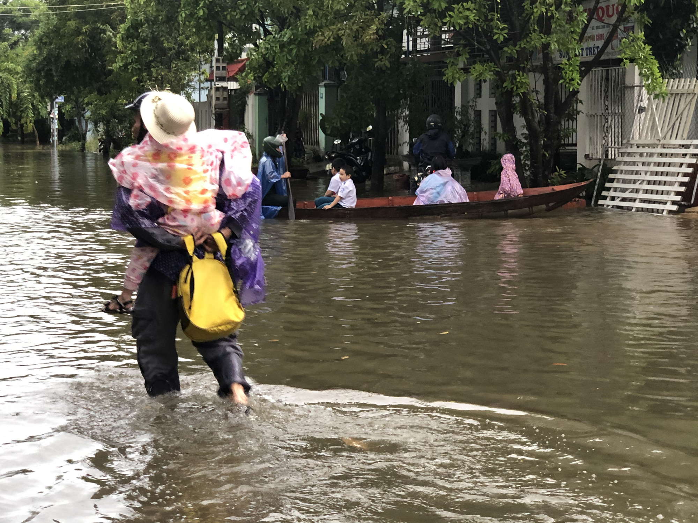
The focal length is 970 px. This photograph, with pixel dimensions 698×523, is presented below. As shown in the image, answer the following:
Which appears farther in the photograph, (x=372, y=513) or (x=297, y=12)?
(x=297, y=12)

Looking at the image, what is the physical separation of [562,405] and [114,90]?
124 ft

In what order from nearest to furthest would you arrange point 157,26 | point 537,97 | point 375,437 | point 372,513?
point 372,513
point 375,437
point 537,97
point 157,26

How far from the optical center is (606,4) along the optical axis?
1964 cm

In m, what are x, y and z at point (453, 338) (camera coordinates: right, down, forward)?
(0.77, 0.57, 7.10)

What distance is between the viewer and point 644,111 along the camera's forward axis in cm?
1756

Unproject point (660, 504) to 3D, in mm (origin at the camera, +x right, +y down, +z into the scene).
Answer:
(1300, 1016, 4035)

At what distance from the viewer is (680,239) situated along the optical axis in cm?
1277

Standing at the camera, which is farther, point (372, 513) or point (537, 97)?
point (537, 97)

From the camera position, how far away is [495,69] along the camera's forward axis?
55.4 ft

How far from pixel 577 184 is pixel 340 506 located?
1270 centimetres

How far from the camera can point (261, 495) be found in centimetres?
416

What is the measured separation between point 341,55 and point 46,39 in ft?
88.9

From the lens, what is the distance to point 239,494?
416 cm

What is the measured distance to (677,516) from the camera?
12.8 feet

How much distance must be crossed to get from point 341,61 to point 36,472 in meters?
18.3

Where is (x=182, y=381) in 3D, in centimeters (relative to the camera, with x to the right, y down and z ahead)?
(-103, 74, 596)

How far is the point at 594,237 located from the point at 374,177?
10.8 m

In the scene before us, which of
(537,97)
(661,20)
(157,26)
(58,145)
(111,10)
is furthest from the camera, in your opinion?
(58,145)

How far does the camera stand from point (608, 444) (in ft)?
15.6

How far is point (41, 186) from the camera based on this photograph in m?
24.1

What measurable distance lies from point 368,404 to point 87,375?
6.23 ft

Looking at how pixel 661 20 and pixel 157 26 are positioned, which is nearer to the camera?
pixel 661 20
